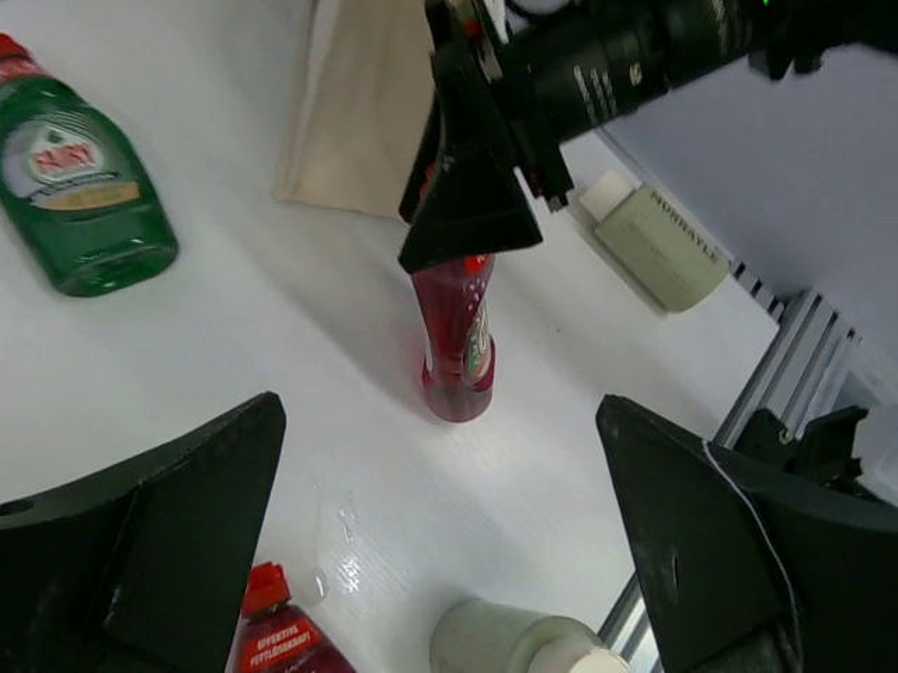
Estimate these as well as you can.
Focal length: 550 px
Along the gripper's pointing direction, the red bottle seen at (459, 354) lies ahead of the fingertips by 0.138 m.
